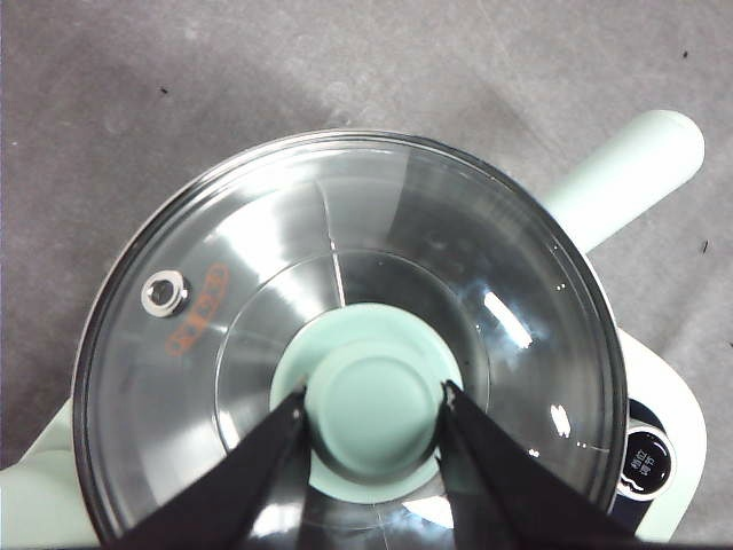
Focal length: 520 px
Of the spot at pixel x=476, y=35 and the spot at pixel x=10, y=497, the spot at pixel x=476, y=35 is lower.
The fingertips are 17.2 cm off the floor.
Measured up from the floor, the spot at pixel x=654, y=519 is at 5.7 cm.
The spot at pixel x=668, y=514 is 5.6 cm above the floor.
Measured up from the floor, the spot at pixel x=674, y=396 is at 5.6 cm.
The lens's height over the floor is 29.8 cm.
